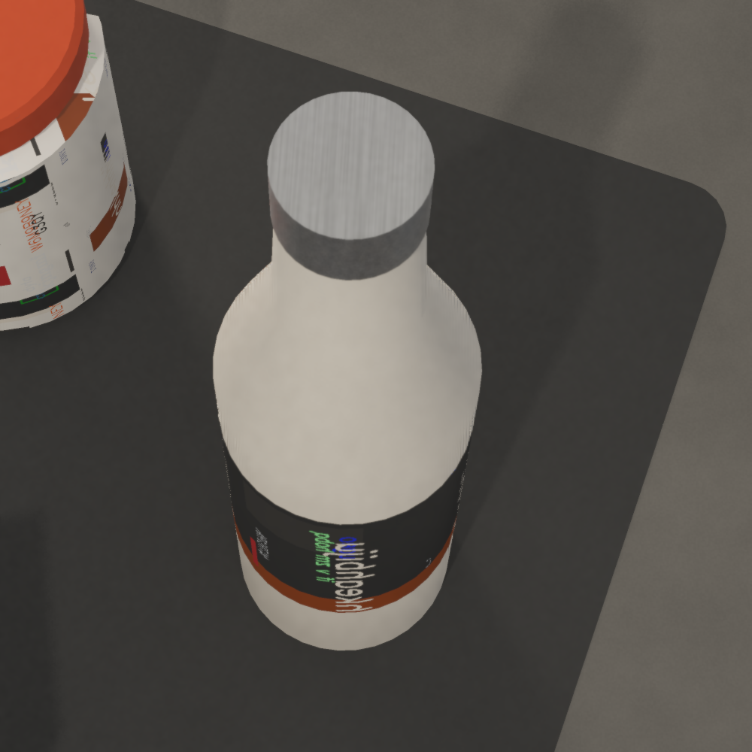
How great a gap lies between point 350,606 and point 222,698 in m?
0.060

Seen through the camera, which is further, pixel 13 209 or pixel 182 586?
pixel 182 586

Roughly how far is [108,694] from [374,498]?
0.150 metres

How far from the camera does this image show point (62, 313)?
1.915 feet

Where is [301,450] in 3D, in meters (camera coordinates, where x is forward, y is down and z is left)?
(0.418, 0.016, 0.016)

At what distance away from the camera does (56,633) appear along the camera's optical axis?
554 millimetres

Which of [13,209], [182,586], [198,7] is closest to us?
[13,209]

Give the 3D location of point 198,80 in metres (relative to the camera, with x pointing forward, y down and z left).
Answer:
(0.623, -0.094, 0.056)

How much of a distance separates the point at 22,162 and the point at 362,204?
17.9 cm

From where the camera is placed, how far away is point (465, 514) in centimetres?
57.0

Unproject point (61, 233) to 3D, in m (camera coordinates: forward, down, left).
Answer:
(0.542, -0.039, 0.087)

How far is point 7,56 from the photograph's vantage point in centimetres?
49.3

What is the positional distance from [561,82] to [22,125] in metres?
0.202

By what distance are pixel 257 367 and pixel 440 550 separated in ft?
0.382

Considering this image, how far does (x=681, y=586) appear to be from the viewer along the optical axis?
0.563 metres

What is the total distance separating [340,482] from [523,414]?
0.167 m

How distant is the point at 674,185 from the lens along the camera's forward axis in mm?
612

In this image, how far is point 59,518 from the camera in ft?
1.859

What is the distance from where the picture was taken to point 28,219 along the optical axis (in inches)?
20.67

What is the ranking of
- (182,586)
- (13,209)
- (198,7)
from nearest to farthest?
(13,209) → (182,586) → (198,7)

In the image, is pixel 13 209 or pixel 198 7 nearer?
pixel 13 209

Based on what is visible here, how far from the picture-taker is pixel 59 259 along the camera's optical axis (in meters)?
0.554

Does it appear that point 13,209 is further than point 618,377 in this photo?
No
